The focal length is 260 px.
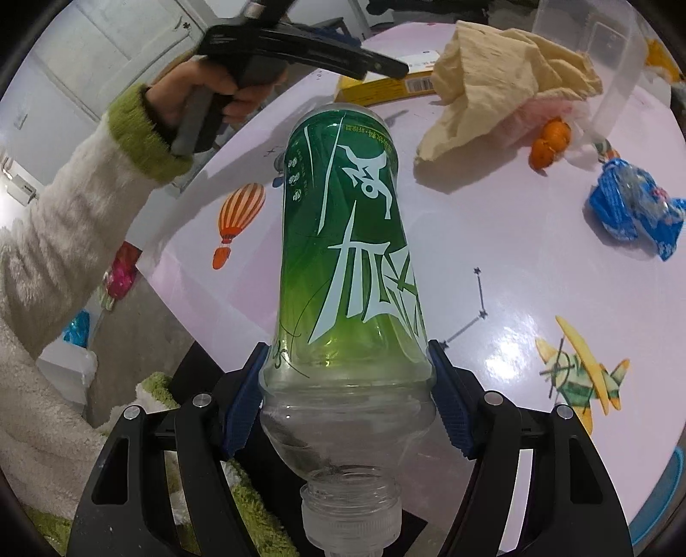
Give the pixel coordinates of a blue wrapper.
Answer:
(630, 205)

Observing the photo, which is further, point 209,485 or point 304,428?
point 304,428

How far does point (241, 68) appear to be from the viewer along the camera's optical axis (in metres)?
0.12

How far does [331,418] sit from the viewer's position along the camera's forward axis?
74 mm

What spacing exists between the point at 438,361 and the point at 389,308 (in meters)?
0.03

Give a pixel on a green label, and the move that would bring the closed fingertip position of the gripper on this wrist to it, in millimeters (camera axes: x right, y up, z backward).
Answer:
[347,256], offset (-2, 46, 33)

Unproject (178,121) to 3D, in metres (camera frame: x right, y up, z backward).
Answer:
(-0.124, 0.117, -0.133)

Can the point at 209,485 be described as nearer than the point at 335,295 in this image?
Yes

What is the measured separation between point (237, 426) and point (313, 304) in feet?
0.16

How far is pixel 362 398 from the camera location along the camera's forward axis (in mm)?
75

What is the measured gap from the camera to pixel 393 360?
83 mm

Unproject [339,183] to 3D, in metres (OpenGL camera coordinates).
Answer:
(-0.005, 0.044, -0.111)

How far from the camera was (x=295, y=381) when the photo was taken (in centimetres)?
7.9

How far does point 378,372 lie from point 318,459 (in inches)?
1.51

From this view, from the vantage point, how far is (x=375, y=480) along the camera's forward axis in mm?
75

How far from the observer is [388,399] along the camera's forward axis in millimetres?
77

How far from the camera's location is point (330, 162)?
0.12m

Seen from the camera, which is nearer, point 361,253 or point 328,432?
point 328,432
